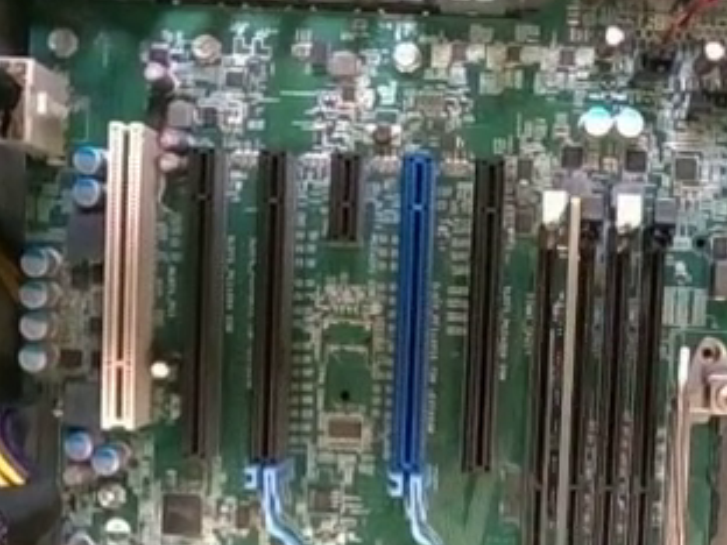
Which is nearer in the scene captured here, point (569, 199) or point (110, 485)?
point (569, 199)

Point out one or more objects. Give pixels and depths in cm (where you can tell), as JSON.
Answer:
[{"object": "green board", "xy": [336, 387], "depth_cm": 26.9}, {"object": "ram", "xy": [562, 387]}]

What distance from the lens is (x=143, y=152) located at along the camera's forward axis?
263 mm

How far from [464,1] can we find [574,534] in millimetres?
155

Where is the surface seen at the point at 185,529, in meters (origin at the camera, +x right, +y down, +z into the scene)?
(-0.052, 0.076, 0.271)

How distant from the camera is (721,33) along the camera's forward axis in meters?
0.261

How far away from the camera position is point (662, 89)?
263mm

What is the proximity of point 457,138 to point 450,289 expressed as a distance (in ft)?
0.144

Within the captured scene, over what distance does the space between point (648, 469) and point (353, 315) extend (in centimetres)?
9.7

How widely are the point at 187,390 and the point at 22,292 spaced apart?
5.4 centimetres

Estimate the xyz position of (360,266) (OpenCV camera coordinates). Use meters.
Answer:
(0.000, -0.001, 0.270)

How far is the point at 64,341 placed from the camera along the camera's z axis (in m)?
0.276

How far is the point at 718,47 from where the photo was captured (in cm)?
25.0

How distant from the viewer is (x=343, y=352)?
0.269 meters

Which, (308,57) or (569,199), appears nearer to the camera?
(569,199)

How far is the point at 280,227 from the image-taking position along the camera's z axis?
26.4cm

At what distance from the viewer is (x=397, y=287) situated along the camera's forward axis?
268 mm
